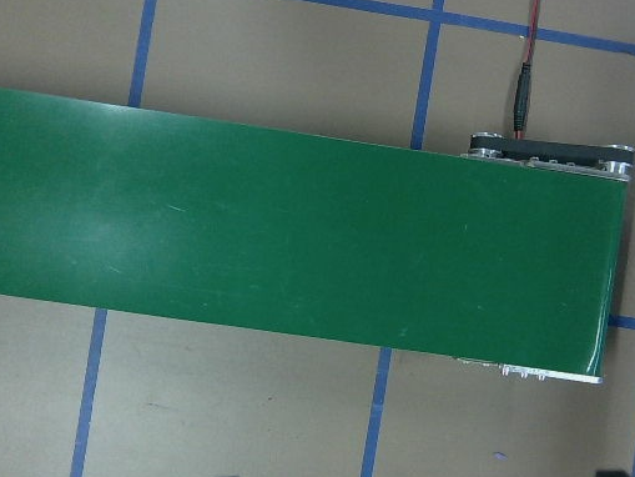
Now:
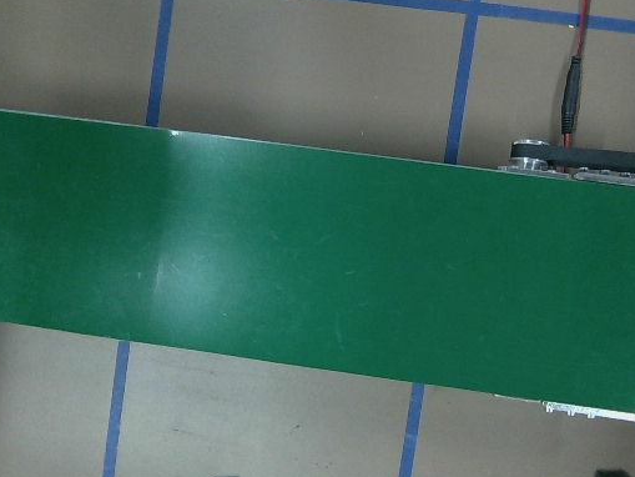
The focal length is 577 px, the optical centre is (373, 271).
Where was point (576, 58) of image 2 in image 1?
[526, 64]
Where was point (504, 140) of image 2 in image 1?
[463, 134]
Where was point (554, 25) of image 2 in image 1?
[507, 35]
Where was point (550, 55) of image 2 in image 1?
[504, 61]
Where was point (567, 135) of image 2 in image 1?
[518, 132]
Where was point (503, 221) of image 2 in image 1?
[465, 202]
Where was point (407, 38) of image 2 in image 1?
[376, 39]
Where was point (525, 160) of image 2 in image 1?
[483, 150]
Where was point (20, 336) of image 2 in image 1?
out of view
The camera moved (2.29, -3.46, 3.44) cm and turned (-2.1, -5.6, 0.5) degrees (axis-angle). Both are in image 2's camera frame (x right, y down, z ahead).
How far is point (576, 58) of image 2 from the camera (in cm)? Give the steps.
Match in image 1: (526, 64)
Lens distortion: small
Without the rotation = (526, 64) rotated by (2.1, 5.6, -0.5) degrees = (589, 31)
Shift in y = 31 − 58 = -27 px
Pixels from centre = 31 − 271 = -240 px
Depth = (focal length × move down − pixels from centre × move ahead) ÷ shift = (577 × (-3.46) − (-240) × 3.44) ÷ (-27) = (-1996.42 − (-825.6)) ÷ (-27) = -1170.82 ÷ (-27) = 43.4 cm
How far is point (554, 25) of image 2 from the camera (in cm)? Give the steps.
Match in image 1: (507, 35)
Lens distortion: small
Without the rotation = (507, 35) rotated by (2.1, 5.6, -0.5) degrees = (568, 1)
Shift in y = 1 − 25 = -24 px
Pixels from centre = 1 − 271 = -270 px
Depth = (focal length × move down − pixels from centre × move ahead) ÷ shift = (577 × (-3.46) − (-270) × 3.44) ÷ (-24) = (-1996.42 − (-928.8)) ÷ (-24) = -1067.62 ÷ (-24) = 44.5 cm
